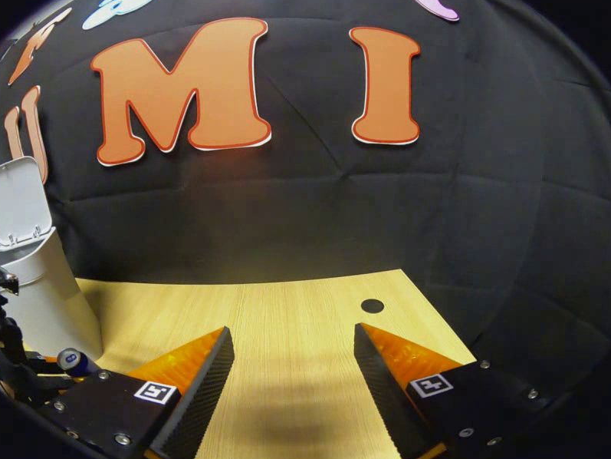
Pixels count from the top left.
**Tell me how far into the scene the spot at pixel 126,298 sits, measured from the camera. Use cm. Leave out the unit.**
56.2

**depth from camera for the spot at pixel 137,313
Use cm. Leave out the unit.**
51.8

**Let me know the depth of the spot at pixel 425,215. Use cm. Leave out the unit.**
63.3

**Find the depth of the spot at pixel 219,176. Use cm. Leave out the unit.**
49.2

